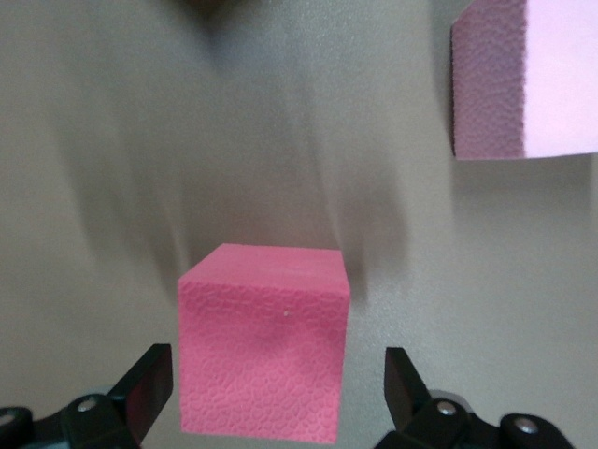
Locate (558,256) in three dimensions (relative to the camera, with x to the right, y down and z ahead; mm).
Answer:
(126, 14, 176)

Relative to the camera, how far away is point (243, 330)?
0.410ft

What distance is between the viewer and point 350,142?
0.170 meters

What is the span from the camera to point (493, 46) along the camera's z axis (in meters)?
0.123

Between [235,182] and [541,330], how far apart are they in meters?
0.171

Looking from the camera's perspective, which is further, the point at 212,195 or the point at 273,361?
the point at 212,195

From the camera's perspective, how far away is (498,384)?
190 mm

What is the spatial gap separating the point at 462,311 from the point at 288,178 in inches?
4.35

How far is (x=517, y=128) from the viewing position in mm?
113

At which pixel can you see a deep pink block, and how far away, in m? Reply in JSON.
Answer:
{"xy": [264, 342], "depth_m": 0.125}

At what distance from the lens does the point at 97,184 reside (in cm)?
17.8

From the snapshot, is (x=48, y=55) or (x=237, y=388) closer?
(x=237, y=388)

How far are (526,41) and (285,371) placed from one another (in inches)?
5.07

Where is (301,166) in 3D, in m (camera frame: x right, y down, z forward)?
(0.000, -0.029, 0.173)

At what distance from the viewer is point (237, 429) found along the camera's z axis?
5.18 inches

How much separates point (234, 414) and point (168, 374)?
0.036 m

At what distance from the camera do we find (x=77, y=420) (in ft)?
0.318

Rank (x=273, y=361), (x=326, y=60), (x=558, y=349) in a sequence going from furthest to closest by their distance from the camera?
(x=558, y=349) > (x=326, y=60) > (x=273, y=361)
